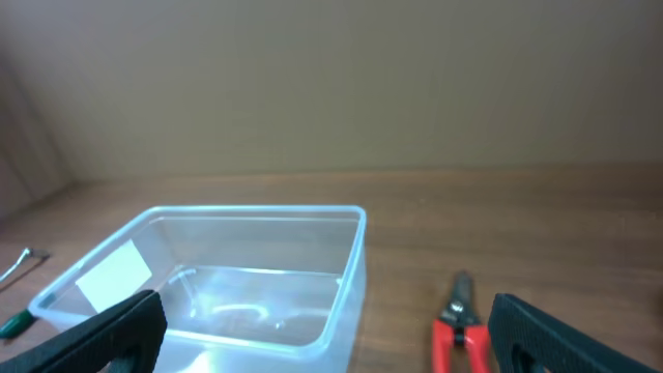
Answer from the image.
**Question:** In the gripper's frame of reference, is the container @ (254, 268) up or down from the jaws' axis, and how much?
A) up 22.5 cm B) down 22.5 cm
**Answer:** B

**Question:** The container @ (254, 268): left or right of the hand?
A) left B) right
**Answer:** A

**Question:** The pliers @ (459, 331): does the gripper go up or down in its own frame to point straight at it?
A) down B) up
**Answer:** A

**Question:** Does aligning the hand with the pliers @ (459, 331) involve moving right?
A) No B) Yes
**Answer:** B

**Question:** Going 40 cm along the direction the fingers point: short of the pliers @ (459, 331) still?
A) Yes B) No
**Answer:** B

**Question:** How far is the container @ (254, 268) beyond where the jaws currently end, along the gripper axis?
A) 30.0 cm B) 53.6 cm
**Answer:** A

